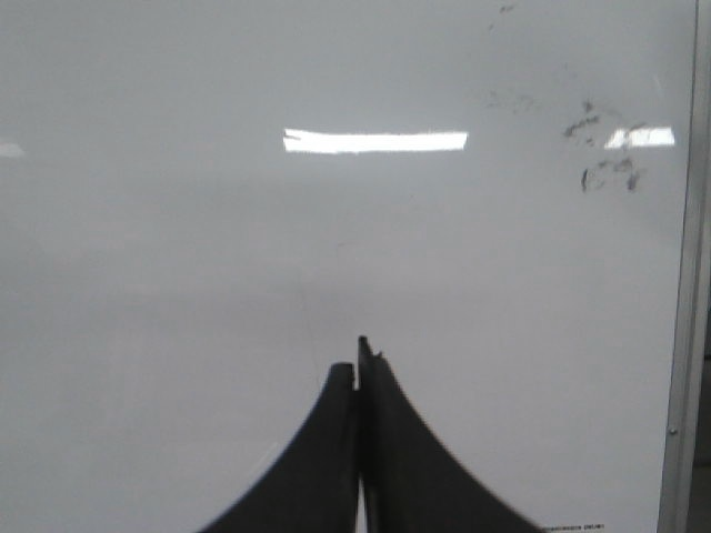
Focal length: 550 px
Prompt: The spot at pixel (123, 26) — depth in millimeters? Roughly is fine. Don't use digits.
Response: Three hundred twenty-nine millimetres.

Prompt: Camera distance of the spot at pixel (430, 64) in millimeters? Roughly is fine. Don't use digits.
Response: Three hundred forty millimetres.

Prompt: Is the separation between the spot at pixel (407, 298) and the camera under 200 millimetres?
Response: No.

Prompt: Check: the spot at pixel (80, 317) nearer than 820 millimetres to camera?
Response: Yes.

